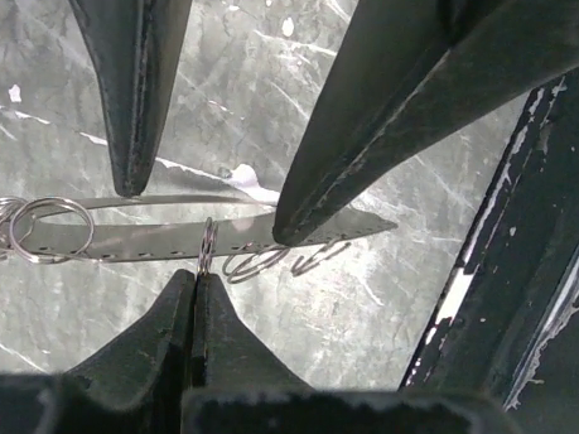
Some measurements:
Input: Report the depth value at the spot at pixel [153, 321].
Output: About 10.3 centimetres.
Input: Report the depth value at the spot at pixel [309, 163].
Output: About 11.1 centimetres.
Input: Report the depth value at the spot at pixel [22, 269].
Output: About 28.1 centimetres.
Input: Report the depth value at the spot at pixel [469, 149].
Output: About 30.7 centimetres.
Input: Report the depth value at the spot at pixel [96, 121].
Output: About 27.0 centimetres.
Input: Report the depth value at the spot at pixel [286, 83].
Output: About 28.2 centimetres.
